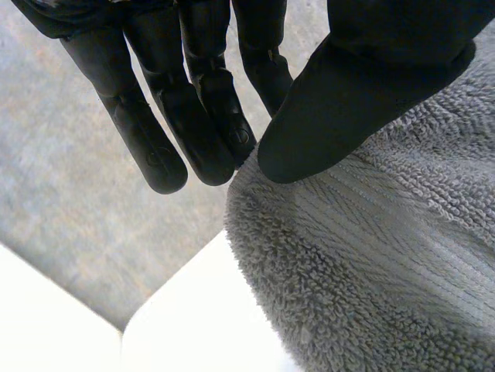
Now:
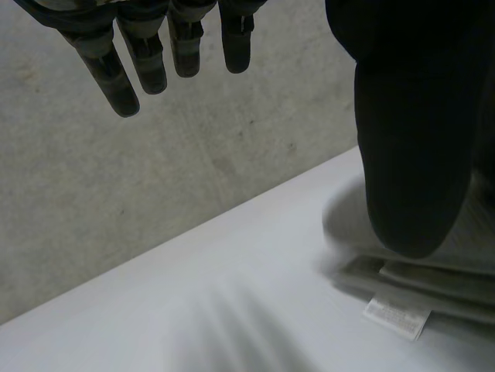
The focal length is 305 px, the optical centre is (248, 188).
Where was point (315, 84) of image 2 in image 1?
out of view
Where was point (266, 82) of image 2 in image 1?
out of view
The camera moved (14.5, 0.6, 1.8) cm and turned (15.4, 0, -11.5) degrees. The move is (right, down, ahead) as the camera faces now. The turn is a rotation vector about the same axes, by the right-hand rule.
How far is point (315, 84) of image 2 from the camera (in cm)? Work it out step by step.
Same point in image 1: out of view, so can't triangulate
Depth by eye ≈ 77.3 cm
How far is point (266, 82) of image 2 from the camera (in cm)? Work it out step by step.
Same point in image 1: out of view, so can't triangulate
Depth by eye ≈ 72.6 cm
